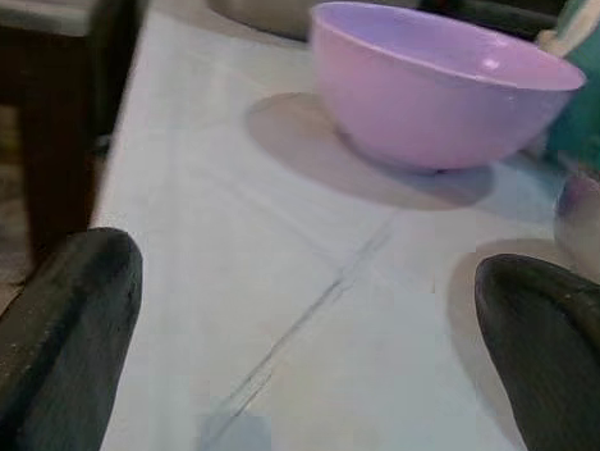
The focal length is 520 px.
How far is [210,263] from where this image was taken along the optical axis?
188 mm

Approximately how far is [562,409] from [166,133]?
229mm

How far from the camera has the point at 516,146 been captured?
263mm

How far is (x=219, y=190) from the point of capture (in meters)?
0.230

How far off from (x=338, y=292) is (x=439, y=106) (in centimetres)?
10.5

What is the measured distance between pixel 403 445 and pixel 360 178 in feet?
0.498

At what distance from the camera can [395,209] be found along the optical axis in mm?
250

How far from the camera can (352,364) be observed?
0.163m

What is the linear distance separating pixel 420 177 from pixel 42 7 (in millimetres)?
330

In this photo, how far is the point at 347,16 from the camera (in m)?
0.316

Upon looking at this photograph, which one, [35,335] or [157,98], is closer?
[35,335]

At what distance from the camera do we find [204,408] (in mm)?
138

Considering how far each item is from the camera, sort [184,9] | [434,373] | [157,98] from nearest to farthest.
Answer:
[434,373] → [157,98] → [184,9]

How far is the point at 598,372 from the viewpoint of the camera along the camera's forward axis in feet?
0.221

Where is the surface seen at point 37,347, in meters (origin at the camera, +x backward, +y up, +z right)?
(-0.061, -0.015, -0.031)

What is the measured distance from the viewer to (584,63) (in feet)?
1.029

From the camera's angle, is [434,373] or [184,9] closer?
[434,373]

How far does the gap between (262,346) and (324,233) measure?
7.2cm

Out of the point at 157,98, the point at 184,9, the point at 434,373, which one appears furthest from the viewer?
the point at 184,9

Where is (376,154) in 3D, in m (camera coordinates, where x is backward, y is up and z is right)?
(-0.291, 0.039, 0.043)

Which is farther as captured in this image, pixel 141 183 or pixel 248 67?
pixel 248 67

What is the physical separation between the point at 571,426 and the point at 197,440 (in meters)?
0.089

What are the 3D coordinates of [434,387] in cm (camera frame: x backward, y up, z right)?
(-16.3, -5.0, 4.2)
